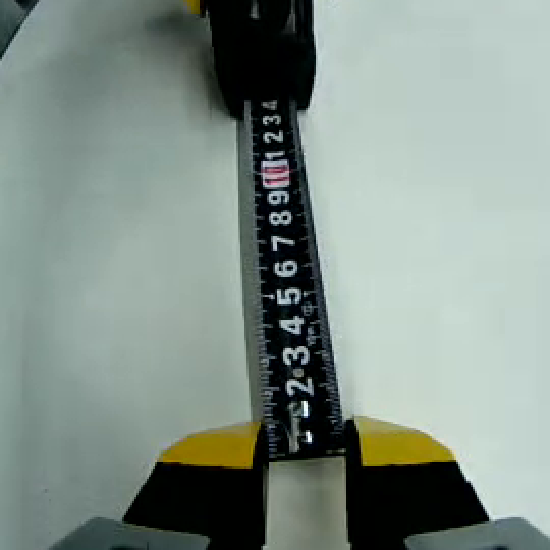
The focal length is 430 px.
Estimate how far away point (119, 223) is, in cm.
16.8
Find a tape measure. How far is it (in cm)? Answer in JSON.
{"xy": [292, 333], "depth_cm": 13.3}
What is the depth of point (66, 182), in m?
0.18
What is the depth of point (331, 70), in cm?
21.2
